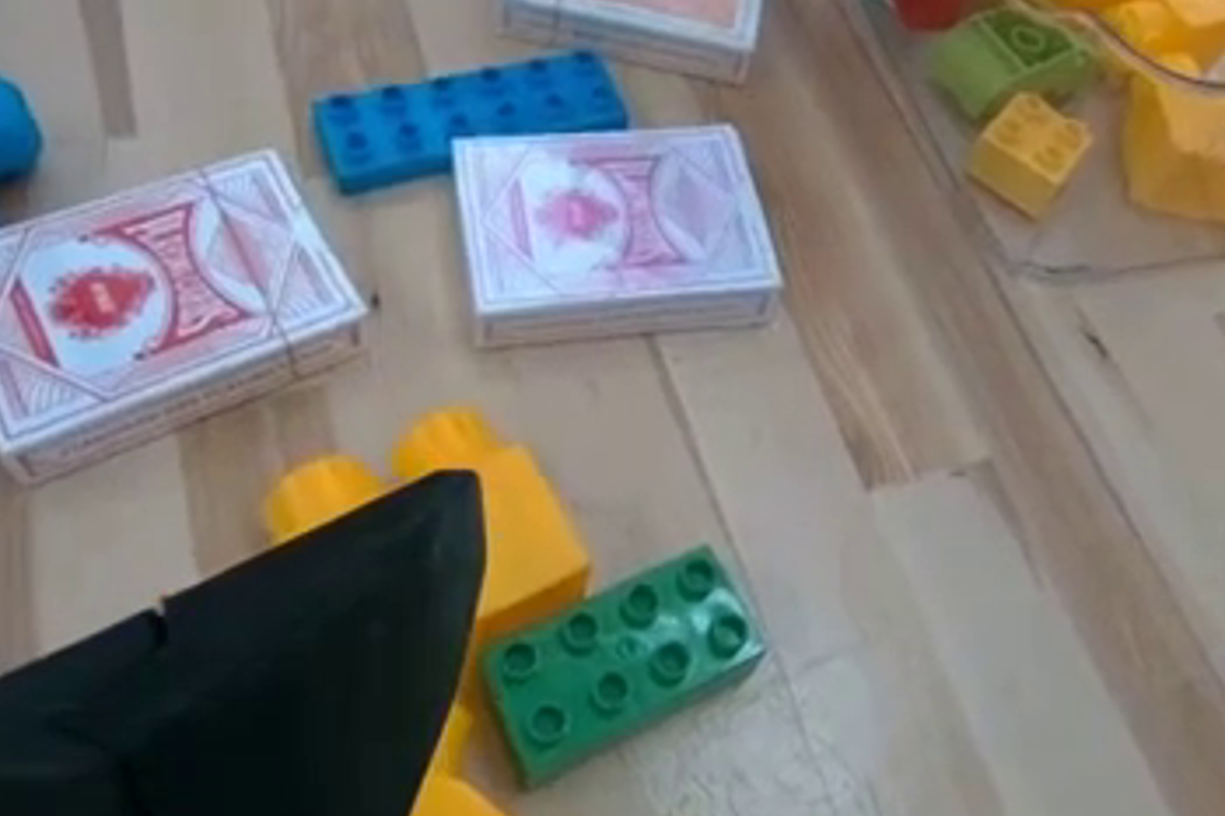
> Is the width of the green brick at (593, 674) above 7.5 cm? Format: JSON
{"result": false}
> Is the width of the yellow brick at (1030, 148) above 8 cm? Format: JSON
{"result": false}
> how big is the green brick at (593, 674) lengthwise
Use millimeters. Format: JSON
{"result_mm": 64}
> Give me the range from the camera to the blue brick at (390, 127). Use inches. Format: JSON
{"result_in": 14}
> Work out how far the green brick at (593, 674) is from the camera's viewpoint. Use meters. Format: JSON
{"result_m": 0.27}
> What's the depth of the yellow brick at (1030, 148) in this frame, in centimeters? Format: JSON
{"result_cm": 38}
